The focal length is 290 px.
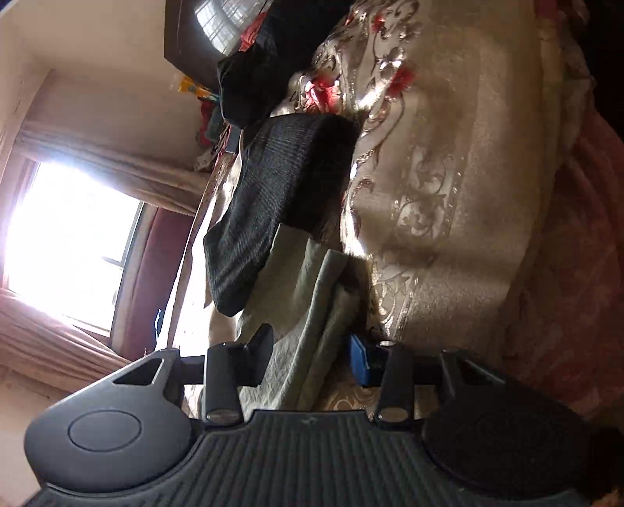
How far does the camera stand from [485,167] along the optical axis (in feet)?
0.37

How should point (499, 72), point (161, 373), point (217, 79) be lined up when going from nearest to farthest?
point (161, 373), point (499, 72), point (217, 79)

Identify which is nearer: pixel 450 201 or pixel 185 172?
pixel 450 201

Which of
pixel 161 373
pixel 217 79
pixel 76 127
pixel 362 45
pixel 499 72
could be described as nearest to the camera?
pixel 161 373

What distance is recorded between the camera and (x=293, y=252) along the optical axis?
23.0 centimetres

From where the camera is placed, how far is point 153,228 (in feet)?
6.94

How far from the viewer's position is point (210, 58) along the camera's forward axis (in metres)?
1.10

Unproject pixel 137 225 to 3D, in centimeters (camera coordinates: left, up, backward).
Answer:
(142.3, 29.8, -214.2)

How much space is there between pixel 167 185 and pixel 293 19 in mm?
2030

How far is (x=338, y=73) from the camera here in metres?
0.27

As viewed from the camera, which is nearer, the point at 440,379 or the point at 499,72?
the point at 440,379

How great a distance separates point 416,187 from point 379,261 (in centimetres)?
4.3

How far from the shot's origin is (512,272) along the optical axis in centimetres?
9.5

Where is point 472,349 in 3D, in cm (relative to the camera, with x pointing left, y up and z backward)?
(-6.5, -3.5, -9.8)

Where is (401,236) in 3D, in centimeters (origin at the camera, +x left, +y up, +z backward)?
(-4.6, 1.2, -13.6)

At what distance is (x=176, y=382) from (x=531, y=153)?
0.546 feet

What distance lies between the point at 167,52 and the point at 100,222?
5.547 feet

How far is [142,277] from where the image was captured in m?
2.14

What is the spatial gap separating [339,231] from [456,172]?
106mm

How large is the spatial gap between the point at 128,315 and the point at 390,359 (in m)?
2.63

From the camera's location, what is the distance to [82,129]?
5.576ft

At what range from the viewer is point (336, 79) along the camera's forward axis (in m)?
0.27

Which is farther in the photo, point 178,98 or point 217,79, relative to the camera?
point 178,98
